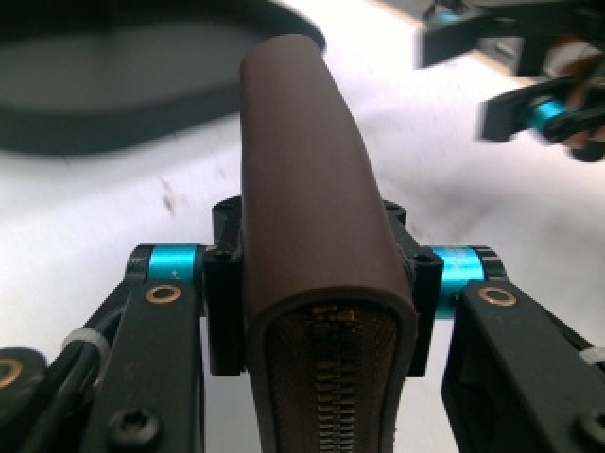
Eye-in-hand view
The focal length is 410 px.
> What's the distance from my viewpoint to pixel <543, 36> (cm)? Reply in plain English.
25 centimetres.
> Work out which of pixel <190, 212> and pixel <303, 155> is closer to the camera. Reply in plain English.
That's pixel <303, 155>.
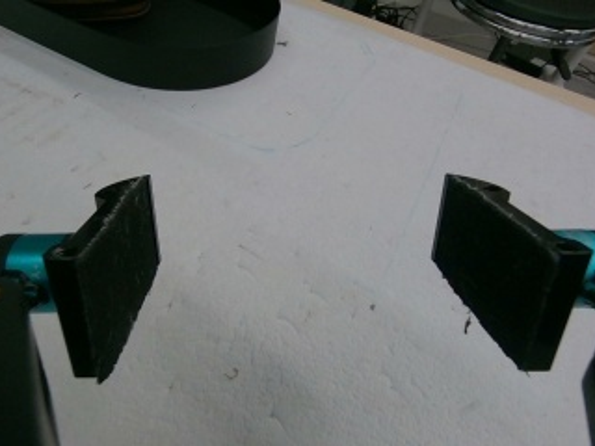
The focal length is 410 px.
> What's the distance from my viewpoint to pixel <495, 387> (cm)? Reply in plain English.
16 centimetres.
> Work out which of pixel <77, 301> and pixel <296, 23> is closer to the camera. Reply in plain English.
That's pixel <77, 301>.
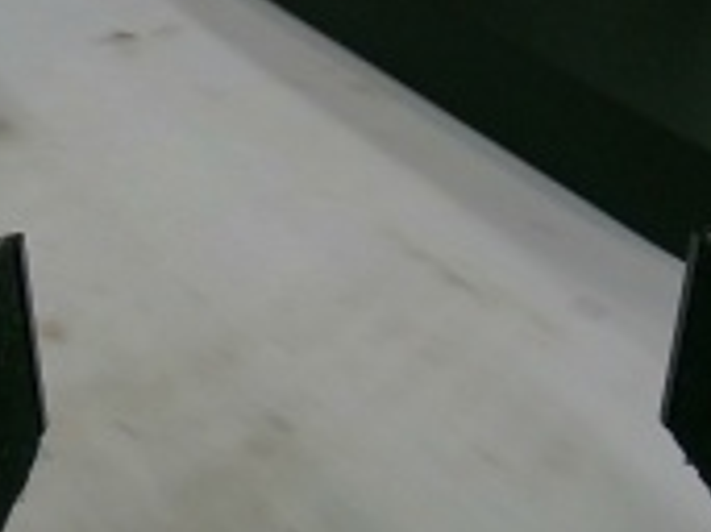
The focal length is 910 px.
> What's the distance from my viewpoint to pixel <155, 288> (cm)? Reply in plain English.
20 centimetres.
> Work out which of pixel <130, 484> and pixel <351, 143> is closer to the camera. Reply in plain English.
That's pixel <130, 484>.
